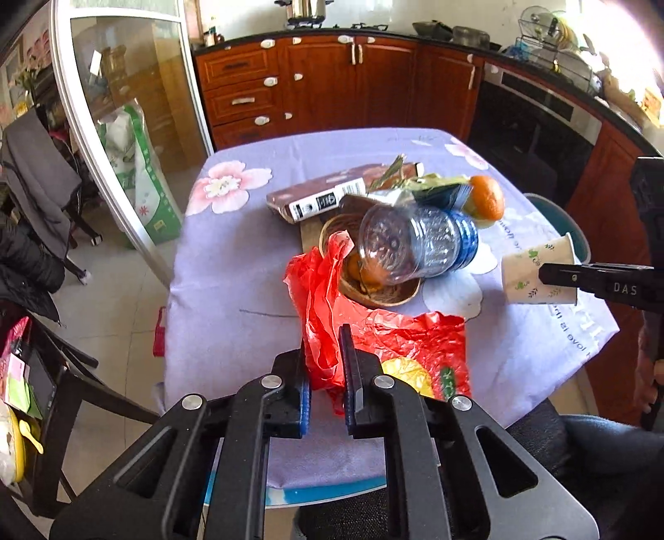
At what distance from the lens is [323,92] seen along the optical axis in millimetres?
1156

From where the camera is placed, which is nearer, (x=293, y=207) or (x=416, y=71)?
(x=293, y=207)

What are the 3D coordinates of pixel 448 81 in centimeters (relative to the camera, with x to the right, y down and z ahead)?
(63.4, -96.1, 92.2)

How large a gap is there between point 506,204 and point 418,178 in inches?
9.04

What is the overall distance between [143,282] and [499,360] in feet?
3.837

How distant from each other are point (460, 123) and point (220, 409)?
1.384 m

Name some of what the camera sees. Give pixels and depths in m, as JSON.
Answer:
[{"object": "worktop", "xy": [232, 266], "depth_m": 0.277}, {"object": "red plastic bag", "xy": [399, 345], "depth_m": 0.151}, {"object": "brown bowl", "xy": [373, 286], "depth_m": 0.229}]

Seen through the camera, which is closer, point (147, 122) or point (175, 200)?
point (147, 122)

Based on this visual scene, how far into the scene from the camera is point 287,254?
284mm

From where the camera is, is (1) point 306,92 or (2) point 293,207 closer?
(2) point 293,207

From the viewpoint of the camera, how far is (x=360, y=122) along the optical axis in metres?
1.341

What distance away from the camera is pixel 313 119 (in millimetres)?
1278

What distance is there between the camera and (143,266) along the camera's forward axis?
0.947 meters

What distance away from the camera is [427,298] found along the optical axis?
0.243 m

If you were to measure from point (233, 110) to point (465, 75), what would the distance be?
1.196 metres

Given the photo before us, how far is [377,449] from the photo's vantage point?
0.154 meters

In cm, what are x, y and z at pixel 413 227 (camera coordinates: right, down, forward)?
(6.4, -3.0, 17.3)

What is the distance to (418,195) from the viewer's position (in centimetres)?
20.5
